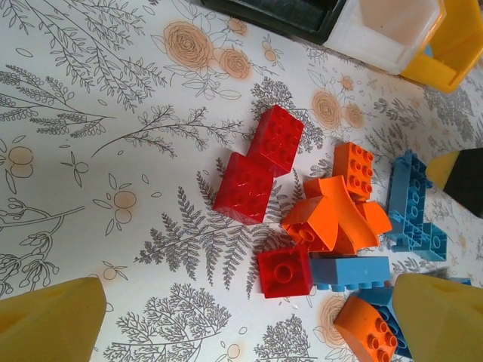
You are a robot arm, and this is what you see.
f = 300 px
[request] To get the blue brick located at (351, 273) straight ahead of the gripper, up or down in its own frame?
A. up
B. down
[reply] B
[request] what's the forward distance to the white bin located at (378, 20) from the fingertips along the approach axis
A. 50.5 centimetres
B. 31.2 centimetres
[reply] B
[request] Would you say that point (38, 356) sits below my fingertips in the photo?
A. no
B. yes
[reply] B
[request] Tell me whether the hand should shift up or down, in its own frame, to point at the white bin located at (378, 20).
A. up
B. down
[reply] A
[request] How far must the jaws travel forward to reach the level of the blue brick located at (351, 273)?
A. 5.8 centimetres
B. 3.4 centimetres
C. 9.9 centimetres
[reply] C
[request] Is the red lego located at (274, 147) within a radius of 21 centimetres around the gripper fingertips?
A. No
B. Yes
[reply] B
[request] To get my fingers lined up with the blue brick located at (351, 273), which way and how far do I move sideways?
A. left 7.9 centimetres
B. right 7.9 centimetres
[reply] B
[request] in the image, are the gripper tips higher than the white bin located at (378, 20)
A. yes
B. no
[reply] B
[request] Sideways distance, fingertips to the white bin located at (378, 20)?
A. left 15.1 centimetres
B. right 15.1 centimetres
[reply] B
